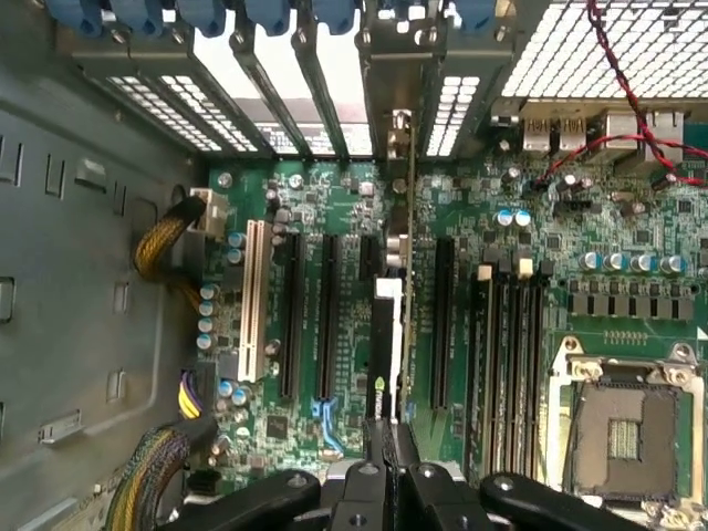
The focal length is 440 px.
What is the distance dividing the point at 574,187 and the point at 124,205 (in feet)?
0.72

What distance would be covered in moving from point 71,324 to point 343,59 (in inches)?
5.38

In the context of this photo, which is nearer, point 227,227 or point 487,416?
point 487,416

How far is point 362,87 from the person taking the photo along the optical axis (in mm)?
162

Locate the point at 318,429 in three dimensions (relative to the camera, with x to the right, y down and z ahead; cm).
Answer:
(-1.9, 8.7, 23.7)

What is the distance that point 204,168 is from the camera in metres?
0.25

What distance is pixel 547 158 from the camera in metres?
0.23

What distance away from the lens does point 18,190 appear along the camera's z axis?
0.14 metres

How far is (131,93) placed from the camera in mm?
168

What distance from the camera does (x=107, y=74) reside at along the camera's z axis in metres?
0.15

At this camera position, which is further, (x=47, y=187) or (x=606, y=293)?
(x=606, y=293)

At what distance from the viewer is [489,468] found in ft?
0.74

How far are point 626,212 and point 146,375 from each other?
257mm

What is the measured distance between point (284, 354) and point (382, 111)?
0.446ft

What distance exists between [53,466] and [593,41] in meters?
0.25

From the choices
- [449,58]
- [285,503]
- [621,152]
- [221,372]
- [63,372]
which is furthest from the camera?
[221,372]

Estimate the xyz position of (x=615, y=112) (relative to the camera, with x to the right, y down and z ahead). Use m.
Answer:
(0.125, -0.076, 0.206)

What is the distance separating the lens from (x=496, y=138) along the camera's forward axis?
9.11 inches

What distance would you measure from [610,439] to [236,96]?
243 millimetres

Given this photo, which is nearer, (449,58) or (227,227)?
(449,58)

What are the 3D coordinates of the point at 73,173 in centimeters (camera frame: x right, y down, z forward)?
(-10.2, -3.6, 15.8)

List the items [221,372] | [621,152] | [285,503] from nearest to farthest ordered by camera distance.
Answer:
1. [285,503]
2. [621,152]
3. [221,372]

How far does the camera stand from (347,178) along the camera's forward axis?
0.24 metres
